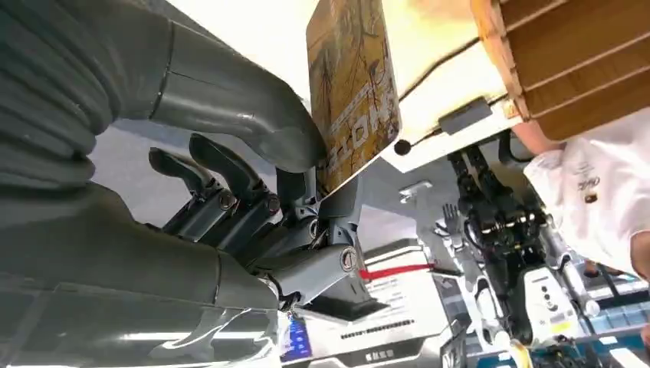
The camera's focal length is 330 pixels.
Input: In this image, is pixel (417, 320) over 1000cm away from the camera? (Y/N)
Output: N
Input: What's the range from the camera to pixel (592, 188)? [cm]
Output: 88.4cm
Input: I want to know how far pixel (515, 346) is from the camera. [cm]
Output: 179.4cm
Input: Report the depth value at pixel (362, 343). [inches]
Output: 293.1in
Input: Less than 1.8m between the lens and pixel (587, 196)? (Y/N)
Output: Y
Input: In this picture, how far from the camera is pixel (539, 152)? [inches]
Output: 40.2in
